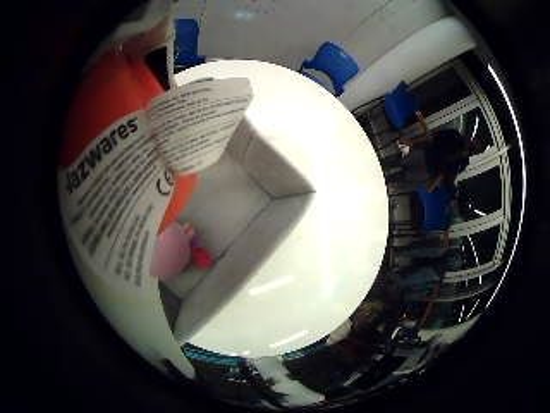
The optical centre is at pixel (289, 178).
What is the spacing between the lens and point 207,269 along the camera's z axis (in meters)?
0.186

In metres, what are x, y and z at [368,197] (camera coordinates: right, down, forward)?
(0.316, 0.085, 0.481)

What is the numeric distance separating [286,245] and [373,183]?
474mm

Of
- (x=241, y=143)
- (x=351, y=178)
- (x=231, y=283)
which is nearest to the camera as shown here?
(x=231, y=283)

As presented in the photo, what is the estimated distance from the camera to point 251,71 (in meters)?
0.362

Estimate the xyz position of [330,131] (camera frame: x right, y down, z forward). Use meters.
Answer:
(0.146, -0.169, 0.461)

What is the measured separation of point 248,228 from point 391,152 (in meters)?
2.921

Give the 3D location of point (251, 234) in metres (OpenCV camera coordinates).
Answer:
(-0.067, 0.096, 0.195)

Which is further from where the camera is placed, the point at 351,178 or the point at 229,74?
the point at 351,178

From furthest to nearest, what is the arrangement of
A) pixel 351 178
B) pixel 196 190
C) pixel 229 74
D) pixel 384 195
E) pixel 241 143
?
pixel 384 195, pixel 351 178, pixel 229 74, pixel 196 190, pixel 241 143

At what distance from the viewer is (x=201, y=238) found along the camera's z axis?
0.657 feet

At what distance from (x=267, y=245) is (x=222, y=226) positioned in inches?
5.67

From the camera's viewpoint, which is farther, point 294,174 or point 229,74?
point 229,74

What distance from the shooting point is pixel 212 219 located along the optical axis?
0.720ft

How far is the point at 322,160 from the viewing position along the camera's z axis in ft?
1.317

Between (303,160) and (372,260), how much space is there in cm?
49.7

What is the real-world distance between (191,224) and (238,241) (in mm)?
98

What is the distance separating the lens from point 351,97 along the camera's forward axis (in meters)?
1.710

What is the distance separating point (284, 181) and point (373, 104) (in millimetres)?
2255

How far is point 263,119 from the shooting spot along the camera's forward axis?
0.338m

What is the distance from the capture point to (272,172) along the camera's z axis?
0.198 m

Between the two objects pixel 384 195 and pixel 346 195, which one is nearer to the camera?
pixel 346 195

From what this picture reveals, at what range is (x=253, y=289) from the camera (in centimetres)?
21.9
